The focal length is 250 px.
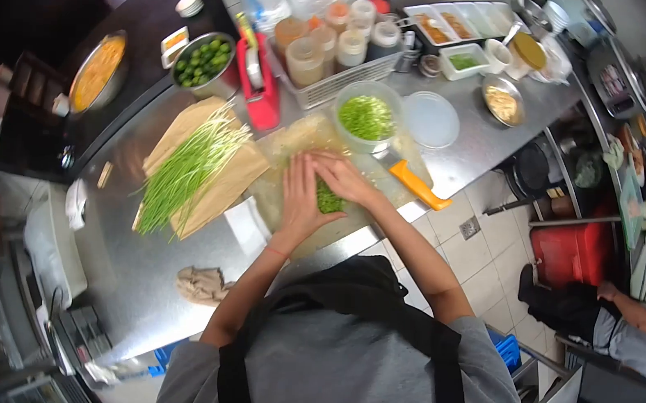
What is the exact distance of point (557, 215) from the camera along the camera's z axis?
3.711 feet

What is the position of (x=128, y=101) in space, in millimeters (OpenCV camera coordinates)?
(-558, -285, 520)

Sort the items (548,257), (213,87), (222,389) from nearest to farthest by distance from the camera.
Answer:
1. (222,389)
2. (213,87)
3. (548,257)

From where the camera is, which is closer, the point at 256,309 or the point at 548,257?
the point at 256,309

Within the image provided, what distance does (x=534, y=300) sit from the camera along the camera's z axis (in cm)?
127.9

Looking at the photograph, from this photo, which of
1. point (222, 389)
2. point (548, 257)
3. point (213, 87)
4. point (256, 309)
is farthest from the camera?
point (548, 257)

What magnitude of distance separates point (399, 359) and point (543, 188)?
4.714 ft

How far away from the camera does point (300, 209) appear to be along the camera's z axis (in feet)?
1.49

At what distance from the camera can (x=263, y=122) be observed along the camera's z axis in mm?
514

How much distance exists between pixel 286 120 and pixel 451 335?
543 mm

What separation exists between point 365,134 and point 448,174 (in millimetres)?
212

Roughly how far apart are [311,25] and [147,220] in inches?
22.56

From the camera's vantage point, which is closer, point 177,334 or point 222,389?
point 222,389

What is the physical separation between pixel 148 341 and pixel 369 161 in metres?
0.76

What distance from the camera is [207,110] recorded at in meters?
0.52

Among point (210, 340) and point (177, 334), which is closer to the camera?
point (210, 340)

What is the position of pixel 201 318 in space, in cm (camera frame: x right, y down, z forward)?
(-28.4, 26.8, 49.0)

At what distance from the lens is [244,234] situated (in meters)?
0.48

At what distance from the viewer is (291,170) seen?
0.47 metres

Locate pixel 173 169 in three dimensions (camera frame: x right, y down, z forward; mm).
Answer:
(-342, -74, 503)

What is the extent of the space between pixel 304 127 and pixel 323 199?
160mm

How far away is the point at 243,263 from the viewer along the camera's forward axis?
513mm

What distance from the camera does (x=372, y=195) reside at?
16.38 inches
